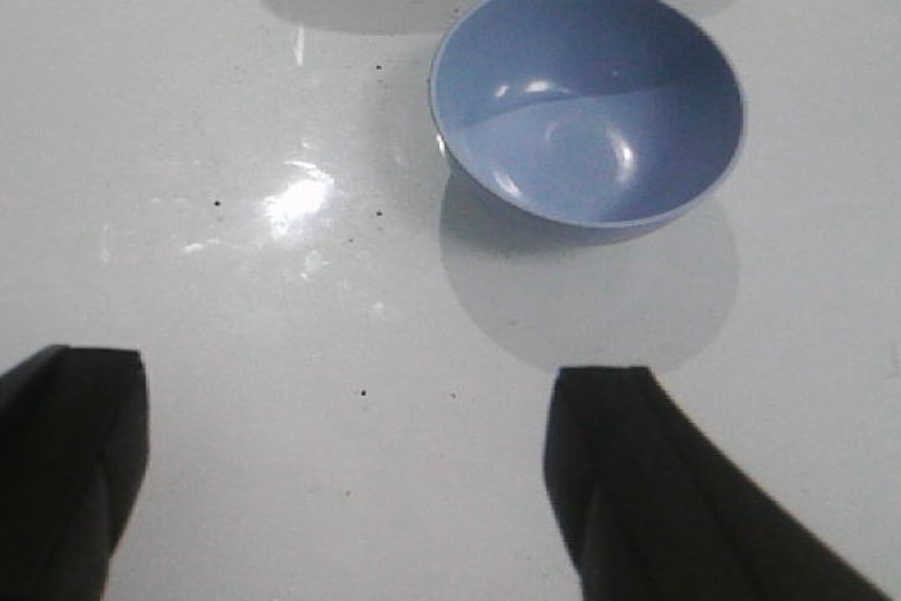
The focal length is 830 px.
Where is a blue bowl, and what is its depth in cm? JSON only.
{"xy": [586, 102], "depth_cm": 41.6}
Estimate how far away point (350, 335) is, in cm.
36.4
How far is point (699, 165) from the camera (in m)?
0.359
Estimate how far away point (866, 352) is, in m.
0.358
